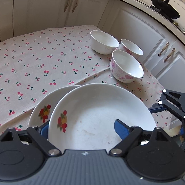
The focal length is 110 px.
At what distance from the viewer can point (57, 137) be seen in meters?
0.12

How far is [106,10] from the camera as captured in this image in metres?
0.74

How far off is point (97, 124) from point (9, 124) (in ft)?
0.53

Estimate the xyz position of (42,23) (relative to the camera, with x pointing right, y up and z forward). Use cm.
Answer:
(-30.4, 44.1, 50.9)

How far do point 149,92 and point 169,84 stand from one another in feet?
1.71

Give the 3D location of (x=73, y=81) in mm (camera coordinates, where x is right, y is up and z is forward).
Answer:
(-47, 26, 251)

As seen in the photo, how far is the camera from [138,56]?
0.37 m

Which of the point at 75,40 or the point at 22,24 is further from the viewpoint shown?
the point at 22,24

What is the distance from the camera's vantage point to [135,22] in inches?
25.45

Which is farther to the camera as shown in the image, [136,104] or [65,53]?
[65,53]

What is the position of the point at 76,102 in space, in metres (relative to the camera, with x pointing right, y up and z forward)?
(-0.024, -0.015, 0.159)

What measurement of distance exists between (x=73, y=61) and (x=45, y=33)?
0.625 ft

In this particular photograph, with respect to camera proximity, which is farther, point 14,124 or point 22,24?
point 22,24

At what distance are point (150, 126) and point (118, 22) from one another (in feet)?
2.92

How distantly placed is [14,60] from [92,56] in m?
0.24

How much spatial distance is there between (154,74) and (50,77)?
0.79 m

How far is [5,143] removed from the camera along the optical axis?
5.2cm

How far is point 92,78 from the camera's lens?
0.27 metres

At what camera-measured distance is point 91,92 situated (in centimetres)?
17.1

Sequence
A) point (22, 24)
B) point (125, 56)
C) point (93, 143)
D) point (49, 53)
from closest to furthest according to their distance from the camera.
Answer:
point (93, 143)
point (49, 53)
point (125, 56)
point (22, 24)

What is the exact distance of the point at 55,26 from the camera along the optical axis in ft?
1.97

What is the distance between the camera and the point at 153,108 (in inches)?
6.93

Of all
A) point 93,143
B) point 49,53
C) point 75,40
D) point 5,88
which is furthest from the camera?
point 75,40
